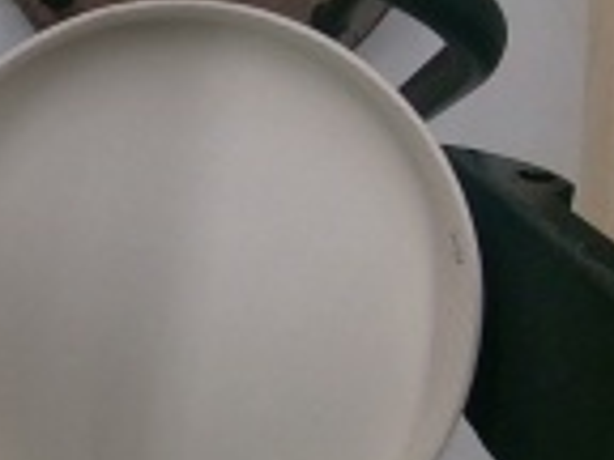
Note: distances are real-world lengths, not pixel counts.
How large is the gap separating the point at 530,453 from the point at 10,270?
51 mm

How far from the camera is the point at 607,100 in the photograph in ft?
0.813

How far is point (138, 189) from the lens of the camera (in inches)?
3.36

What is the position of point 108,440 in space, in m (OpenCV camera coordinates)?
(-0.018, 0.019, 0.084)

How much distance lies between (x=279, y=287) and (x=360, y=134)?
0.64 inches

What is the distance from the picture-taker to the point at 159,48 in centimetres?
8.5

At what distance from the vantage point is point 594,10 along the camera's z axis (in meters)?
0.251

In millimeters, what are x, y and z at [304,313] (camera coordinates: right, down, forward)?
(-1, 8, 88)

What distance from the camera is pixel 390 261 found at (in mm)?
89

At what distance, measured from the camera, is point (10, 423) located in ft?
0.269

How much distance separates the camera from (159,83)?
8.6 cm

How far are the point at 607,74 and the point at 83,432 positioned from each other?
0.649 feet

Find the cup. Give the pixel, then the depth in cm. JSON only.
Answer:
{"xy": [185, 300], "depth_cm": 8.6}

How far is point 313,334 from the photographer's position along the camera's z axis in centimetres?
8.8

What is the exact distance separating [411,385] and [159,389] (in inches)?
0.91
